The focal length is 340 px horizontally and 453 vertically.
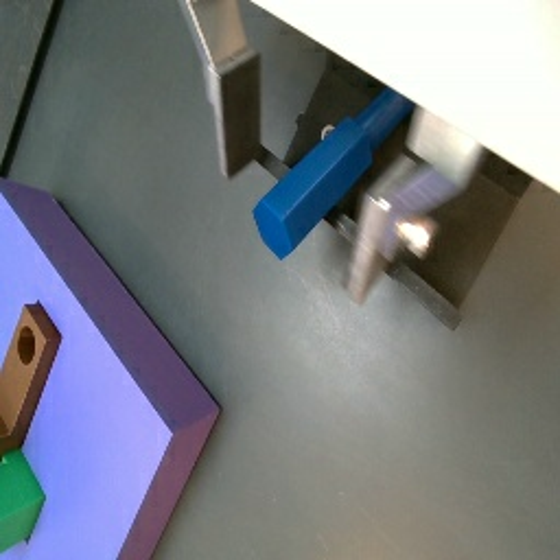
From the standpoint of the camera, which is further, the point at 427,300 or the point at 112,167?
the point at 112,167

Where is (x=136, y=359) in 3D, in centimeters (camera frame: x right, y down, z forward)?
(-8.6, 3.7, 21.6)

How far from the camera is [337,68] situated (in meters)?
0.202

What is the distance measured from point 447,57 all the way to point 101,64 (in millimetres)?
318

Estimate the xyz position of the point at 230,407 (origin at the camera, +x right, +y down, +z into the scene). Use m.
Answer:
(-0.029, 0.065, 0.235)

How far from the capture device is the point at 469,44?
62 millimetres

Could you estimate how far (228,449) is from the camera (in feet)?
0.771

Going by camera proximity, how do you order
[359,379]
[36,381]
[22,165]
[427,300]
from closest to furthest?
1. [427,300]
2. [359,379]
3. [36,381]
4. [22,165]

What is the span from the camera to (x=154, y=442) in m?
0.194

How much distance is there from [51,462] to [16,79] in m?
0.274

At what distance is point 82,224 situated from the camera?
0.302 metres

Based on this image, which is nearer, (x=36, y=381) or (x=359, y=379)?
(x=359, y=379)

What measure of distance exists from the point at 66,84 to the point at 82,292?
0.587ft

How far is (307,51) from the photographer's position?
0.725 feet

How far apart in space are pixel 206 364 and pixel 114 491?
0.264ft

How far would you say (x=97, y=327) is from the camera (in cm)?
21.6

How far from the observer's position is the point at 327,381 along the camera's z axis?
0.209 metres

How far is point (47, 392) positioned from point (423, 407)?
24.2 centimetres

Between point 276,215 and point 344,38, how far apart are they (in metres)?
0.060

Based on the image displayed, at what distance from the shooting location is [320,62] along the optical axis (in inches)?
8.55

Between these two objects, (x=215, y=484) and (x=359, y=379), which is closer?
(x=359, y=379)

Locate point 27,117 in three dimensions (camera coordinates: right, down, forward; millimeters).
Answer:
(-247, -125, 341)

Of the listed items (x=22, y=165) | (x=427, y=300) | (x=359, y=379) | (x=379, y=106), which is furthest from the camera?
(x=22, y=165)
